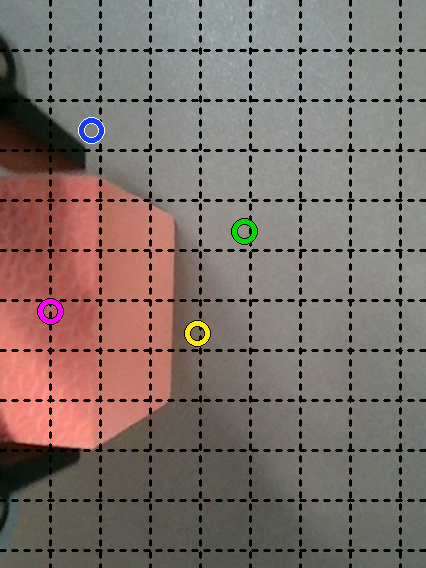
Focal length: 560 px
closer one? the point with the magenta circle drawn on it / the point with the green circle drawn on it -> point with the magenta circle drawn on it
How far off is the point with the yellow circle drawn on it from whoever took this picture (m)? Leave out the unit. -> 0.177
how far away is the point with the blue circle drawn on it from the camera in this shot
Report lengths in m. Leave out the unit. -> 0.187
